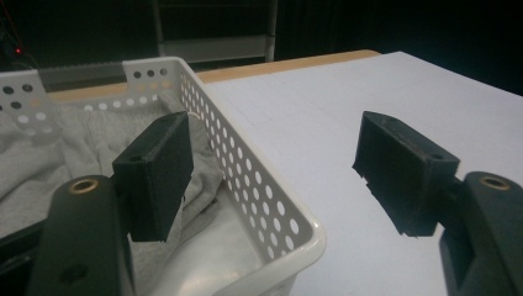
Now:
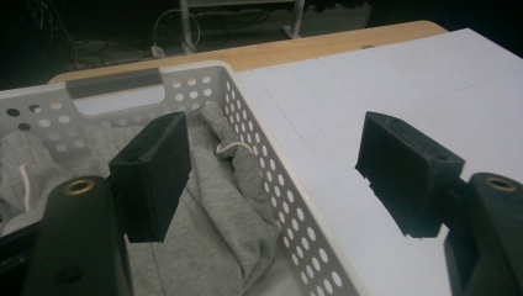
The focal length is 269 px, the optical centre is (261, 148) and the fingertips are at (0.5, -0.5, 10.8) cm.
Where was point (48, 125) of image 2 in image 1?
[19, 107]
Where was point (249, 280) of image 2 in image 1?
[191, 208]
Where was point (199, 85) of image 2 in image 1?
[157, 77]
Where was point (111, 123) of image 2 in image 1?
[78, 109]
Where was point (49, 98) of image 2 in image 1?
[22, 80]
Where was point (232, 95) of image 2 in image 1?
[188, 84]
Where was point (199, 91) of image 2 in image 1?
[158, 82]
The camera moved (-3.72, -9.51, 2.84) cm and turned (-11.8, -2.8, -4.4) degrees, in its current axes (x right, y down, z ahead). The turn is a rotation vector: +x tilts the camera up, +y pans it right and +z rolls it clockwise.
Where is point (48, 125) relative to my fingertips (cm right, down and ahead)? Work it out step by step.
In image 1: (19, 107)
Lens distortion: small
With the camera's turn undone = (19, 107) rotated by (11.8, 2.8, 4.4) degrees = (34, 32)
Shift in y = 32 - 125 = -93 px
Pixels from centre = 32 - 148 = -116 px
Depth = (focal length * move down - pixels from centre * move ahead) / shift = (269 * (-9.51) - (-116) * 2.84) / (-93) = (-2558.19 - (-329.44)) / (-93) = -2228.75 / (-93) = 24.0 cm
Right of the camera ~ -19.3 cm
Down from the camera ~ -2.1 cm
From the fingertips = (right, down, depth) - fingertips = (-19.3, -2.1, 24.0) - (0.5, -0.5, 10.8) = (-19.8, -1.6, 13.2) cm
Between the fingers? no
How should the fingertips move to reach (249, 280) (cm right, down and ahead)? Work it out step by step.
In image 1: (191, 208)
Lens distortion: small
With the camera's turn undone = (191, 208) rotated by (11.8, 2.8, 4.4) degrees = (204, 146)
Shift in y = 146 - 280 = -134 px
Pixels from centre = 146 - 148 = -2 px
Depth = (focal length * move down - pixels from centre * move ahead) / shift = (269 * (-9.51) - (-2) * 2.84) / (-134) = (-2558.19 - (-5.68)) / (-134) = -2552.51 / (-134) = 19.0 cm
Right of the camera = (x - centre x) * depth / focal length = (249 - 261) * 19.0 / 269 = -0.8 cm
Down from the camera = (y - centre y) * depth / focal length = (280 - 148) * 19.0 / 269 = 9.3 cm
From the fingertips = (right, down, depth) - fingertips = (-0.8, 9.3, 19.0) - (0.5, -0.5, 10.8) = (-1.3, 9.8, 8.2) cm
Between the fingers? no
